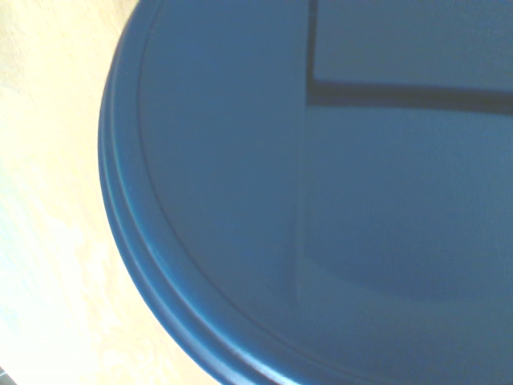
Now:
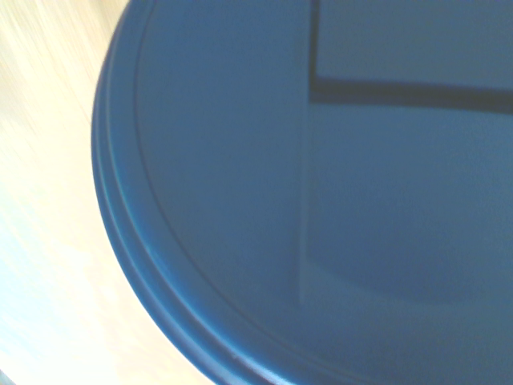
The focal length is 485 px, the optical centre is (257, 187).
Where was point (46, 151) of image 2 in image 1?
[36, 119]
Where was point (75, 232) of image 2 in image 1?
[60, 205]
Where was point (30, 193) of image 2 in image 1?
[16, 162]
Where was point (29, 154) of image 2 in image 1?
[18, 121]
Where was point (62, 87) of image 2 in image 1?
[59, 54]
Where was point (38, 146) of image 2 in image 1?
[28, 113]
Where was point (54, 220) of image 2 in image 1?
[39, 192]
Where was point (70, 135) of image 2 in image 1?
[62, 104]
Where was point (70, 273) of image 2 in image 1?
[52, 247]
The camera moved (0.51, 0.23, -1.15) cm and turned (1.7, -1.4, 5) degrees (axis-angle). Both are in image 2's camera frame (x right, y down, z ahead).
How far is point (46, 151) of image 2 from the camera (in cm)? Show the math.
Match in image 1: (36, 119)
Lens distortion: small
Corrected for the turn = (36, 119) rotated by (-1.7, 1.4, -5) degrees = (46, 153)
Shift in y = 153 − 151 = 2 px, too small to triangulate
Depth ≈ 33.8 cm
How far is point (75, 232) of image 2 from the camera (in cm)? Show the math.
Match in image 1: (60, 205)
Lens distortion: small
Corrected for the turn = (60, 205) rotated by (-1.7, 1.4, -5) degrees = (76, 236)
Shift in y = 236 − 232 = 4 px, too small to triangulate
Depth ≈ 39.1 cm
